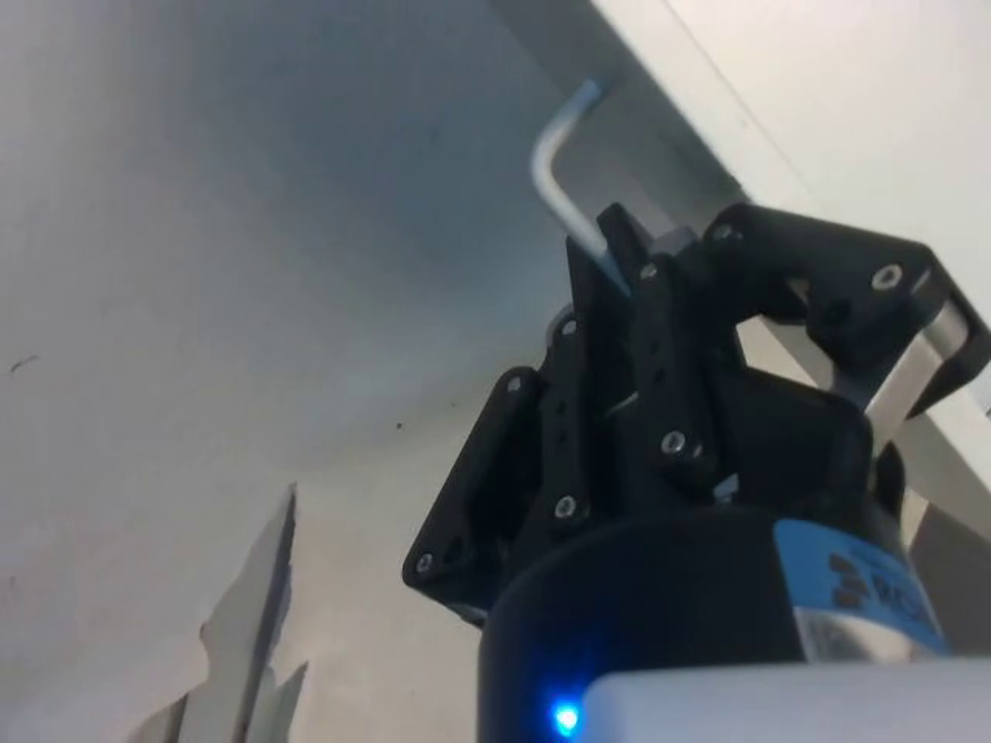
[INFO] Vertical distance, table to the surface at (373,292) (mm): 0
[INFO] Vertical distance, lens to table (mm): 508
